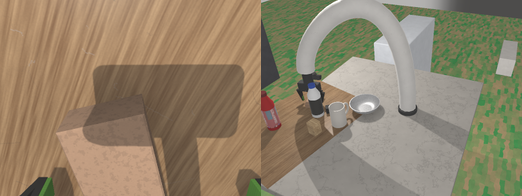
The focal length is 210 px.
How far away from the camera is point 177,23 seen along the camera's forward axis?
87mm

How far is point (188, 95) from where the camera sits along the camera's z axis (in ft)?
0.324

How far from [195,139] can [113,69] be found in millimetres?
54

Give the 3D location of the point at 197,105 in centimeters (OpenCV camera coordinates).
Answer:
(3.1, 0.4, 10.1)

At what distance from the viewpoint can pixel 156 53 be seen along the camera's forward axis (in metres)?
0.091

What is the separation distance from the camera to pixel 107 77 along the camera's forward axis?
95 mm

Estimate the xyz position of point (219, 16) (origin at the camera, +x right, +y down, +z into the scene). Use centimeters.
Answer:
(3.6, -3.3, 8.6)

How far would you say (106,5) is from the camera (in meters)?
0.084

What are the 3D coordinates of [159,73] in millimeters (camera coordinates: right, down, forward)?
(13, -11, 95)

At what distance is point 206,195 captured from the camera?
0.402ft

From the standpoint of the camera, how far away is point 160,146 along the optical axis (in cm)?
11.0

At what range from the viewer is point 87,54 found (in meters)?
0.091

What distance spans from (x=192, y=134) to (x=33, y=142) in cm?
8.2

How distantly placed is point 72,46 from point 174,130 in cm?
6.3

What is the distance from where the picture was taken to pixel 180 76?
9.5 cm
